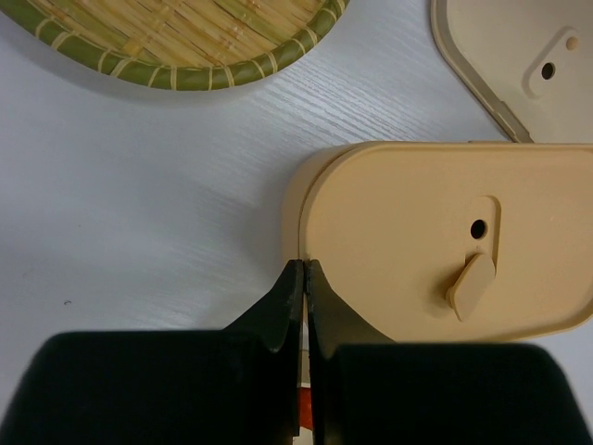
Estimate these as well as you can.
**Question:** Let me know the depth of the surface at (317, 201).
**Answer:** 5.7in

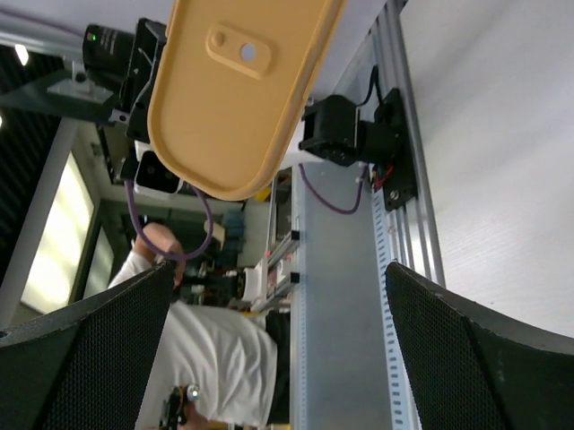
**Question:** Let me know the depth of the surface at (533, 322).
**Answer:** 11.8in

